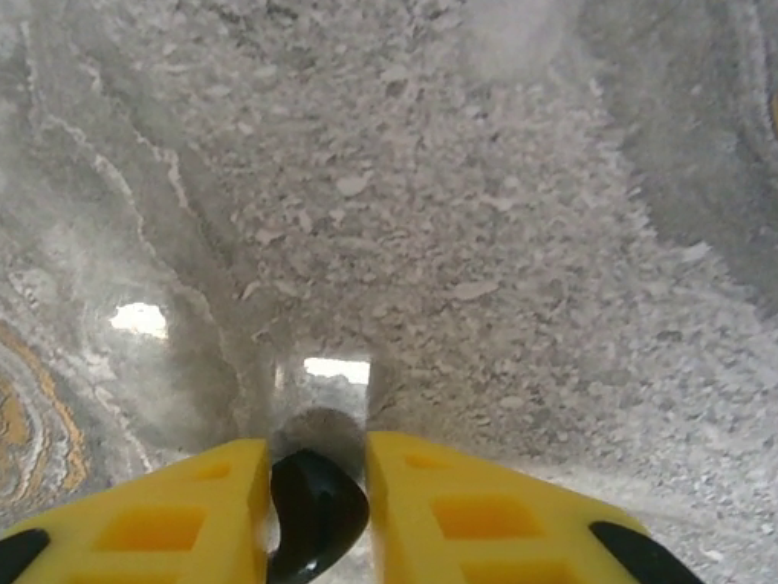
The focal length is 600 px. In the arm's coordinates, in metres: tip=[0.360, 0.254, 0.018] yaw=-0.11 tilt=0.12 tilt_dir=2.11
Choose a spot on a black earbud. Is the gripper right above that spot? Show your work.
Black earbud: pixel (312, 519)
Going straight down, the gripper lands at: (317, 462)
Error right in the picture ≈ 0.000 m
Error up in the picture ≈ -0.007 m
Picture right, in the arm's axes = (cos(yaw), sin(yaw)) = (cos(-0.11), sin(-0.11)) = (0.994, -0.110)
Picture up, in the arm's axes = (-sin(yaw), cos(yaw)) = (0.110, 0.994)
Move = error right · picture right + error up · picture up = 0.000 · (0.994, -0.110) + (-0.007) · (0.110, 0.994) = (-0.001, -0.007) m
Goal = tip + move = (0.360, 0.254) + (-0.001, -0.007) = (0.359, 0.247) m
Length of the move = √((-0.001)² + (-0.007)²) = 0.007 m
Lined up (within 0.02 m)? 0.007 < 0.02, so yes
